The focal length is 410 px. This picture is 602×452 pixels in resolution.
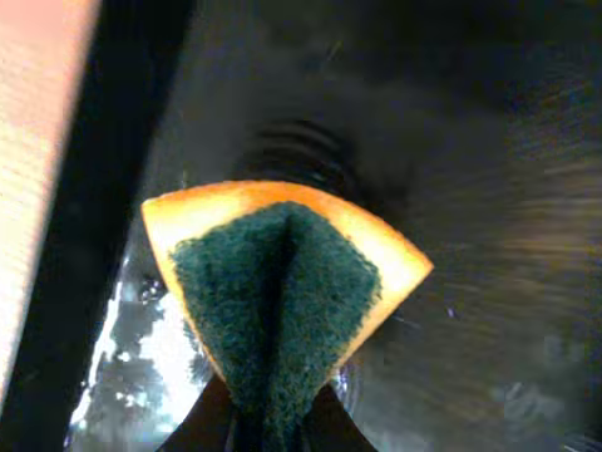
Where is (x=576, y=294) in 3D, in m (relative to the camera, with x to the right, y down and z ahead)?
(0.090, 0.023, 0.141)

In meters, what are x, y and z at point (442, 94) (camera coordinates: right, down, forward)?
(0.045, -0.042, 0.134)

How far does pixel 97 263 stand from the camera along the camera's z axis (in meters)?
0.127

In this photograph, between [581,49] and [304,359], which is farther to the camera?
[581,49]

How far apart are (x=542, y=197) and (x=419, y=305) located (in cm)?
5.2

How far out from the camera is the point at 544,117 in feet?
0.442

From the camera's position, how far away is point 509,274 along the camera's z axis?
0.461 feet

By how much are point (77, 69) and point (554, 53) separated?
15.6 cm

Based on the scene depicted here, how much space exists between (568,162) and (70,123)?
0.483 ft

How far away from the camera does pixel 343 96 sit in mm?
134

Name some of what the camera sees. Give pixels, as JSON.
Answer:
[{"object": "folded sponge", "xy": [282, 295]}]

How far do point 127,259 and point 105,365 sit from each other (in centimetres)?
4.2

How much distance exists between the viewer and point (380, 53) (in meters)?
0.132

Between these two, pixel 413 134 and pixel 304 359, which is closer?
pixel 304 359

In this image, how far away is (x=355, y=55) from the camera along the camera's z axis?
5.22 inches

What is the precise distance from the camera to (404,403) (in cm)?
14.6

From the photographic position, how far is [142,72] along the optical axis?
11.6 cm
